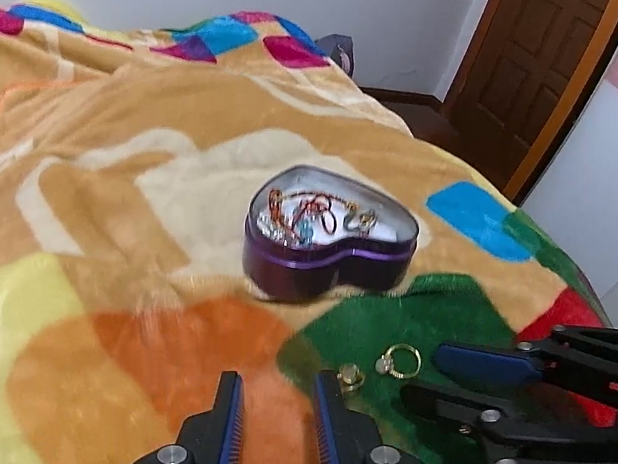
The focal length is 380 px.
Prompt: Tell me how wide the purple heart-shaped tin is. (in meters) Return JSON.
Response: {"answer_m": 0.092}

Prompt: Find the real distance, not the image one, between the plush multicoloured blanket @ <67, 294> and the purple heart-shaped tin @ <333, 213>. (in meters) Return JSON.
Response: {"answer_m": 0.159}

